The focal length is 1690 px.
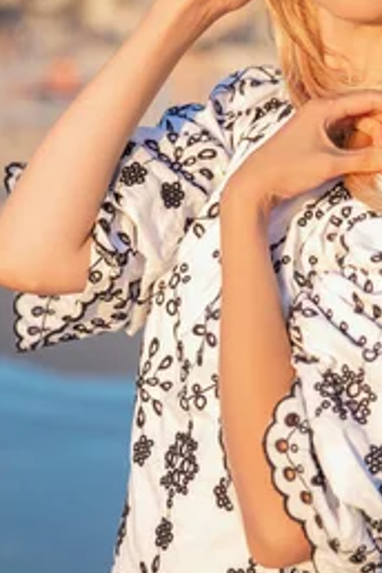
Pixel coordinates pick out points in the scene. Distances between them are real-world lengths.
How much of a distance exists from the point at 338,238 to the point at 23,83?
26.4 metres

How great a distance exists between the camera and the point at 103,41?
2326 inches

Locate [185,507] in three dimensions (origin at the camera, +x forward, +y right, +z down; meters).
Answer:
(1.68, -0.01, 0.22)

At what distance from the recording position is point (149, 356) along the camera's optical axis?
1.77 meters

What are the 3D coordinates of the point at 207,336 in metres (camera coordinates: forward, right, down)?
(1.67, 0.02, 0.05)

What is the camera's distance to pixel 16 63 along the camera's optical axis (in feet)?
131

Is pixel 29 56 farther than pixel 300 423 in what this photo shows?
Yes

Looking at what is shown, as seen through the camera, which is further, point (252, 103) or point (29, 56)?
point (29, 56)

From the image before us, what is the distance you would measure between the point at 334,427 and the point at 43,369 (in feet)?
16.5

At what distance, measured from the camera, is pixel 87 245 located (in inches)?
71.8

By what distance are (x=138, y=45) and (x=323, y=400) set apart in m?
0.53

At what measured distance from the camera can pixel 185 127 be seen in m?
1.88

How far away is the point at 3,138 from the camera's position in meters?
16.2

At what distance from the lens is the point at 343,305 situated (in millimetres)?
1512

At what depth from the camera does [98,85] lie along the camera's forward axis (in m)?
1.82

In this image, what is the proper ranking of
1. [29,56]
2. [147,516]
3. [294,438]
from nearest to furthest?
[294,438]
[147,516]
[29,56]

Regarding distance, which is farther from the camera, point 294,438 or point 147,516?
point 147,516

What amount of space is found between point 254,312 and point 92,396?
14.8 feet

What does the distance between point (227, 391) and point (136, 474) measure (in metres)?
0.27

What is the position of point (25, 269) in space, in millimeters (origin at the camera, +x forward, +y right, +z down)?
(1815, -177, -18)

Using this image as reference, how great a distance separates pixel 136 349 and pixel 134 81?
4974 mm

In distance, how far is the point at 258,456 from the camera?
1.50m

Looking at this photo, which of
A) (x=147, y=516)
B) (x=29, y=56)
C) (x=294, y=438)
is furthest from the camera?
(x=29, y=56)
